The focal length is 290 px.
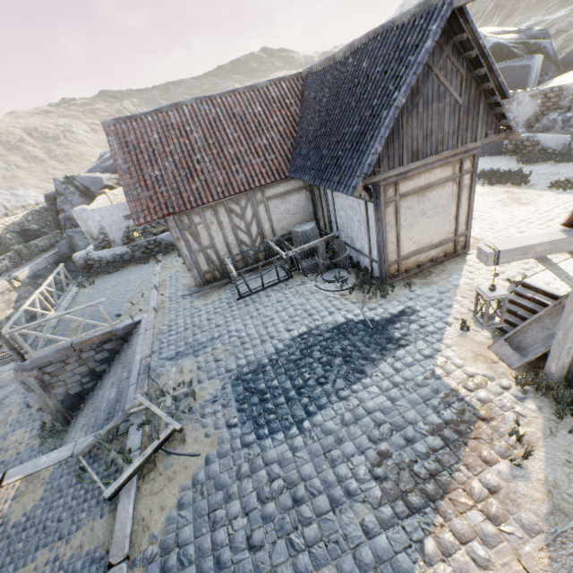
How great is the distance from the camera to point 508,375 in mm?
5184

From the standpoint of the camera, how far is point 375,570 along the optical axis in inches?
137

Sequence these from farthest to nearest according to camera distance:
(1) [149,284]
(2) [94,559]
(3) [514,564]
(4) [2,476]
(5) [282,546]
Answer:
(1) [149,284] → (4) [2,476] → (2) [94,559] → (5) [282,546] → (3) [514,564]

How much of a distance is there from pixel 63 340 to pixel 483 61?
1379cm

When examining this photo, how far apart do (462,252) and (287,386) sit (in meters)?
6.77

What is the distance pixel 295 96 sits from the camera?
1117 cm

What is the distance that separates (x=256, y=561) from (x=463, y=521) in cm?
275

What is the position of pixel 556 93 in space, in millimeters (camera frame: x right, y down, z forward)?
(12985, -9281, 13781)

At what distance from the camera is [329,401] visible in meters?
5.58

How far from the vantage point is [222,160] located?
1000 centimetres

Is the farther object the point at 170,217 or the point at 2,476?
the point at 170,217

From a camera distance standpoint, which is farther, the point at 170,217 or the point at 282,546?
the point at 170,217

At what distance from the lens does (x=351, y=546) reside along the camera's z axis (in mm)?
3723

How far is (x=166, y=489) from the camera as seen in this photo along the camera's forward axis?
489 cm

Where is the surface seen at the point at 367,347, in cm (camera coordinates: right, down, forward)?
(184, 139, 652)

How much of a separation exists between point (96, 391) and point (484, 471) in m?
11.4

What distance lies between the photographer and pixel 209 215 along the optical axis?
32.4 feet

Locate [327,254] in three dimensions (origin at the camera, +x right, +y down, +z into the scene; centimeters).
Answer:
(151, -118, 1062)

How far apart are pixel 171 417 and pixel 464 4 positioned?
9692 millimetres

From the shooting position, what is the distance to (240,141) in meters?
10.4

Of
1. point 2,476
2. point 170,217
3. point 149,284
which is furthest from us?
point 149,284

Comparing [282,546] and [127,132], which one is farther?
[127,132]

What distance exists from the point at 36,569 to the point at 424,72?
11319mm
